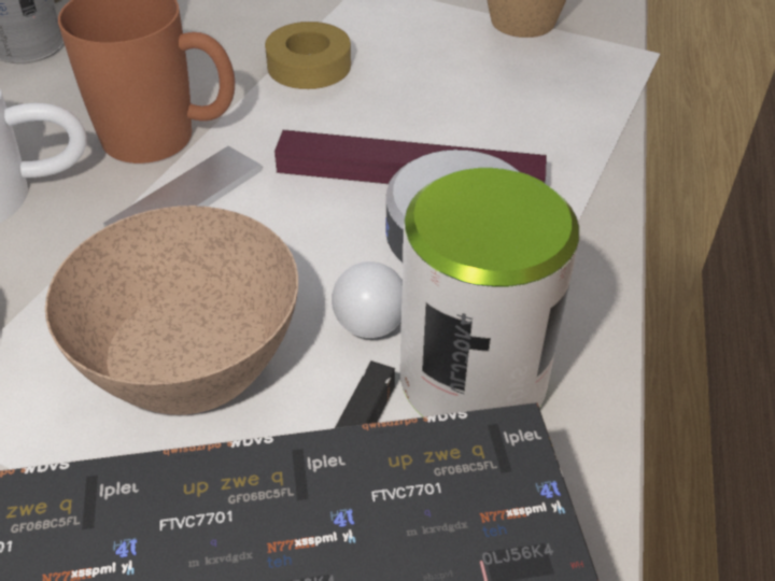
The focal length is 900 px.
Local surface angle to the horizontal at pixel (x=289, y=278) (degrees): 75 deg
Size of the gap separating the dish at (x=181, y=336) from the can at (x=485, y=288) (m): 0.050 m
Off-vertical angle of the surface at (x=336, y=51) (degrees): 89 deg
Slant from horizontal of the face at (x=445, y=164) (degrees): 0 deg
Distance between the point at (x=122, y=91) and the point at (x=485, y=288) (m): 0.290 m
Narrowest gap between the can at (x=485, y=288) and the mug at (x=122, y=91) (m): 0.204 m
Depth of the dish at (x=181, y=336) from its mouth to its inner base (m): 0.045 m
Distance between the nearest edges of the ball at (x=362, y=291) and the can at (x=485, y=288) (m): 0.008 m
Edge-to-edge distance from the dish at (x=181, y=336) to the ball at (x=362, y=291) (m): 0.023 m
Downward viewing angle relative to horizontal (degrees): 46 deg
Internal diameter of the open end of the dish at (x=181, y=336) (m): 0.117 m
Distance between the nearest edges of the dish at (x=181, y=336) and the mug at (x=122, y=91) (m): 0.105 m
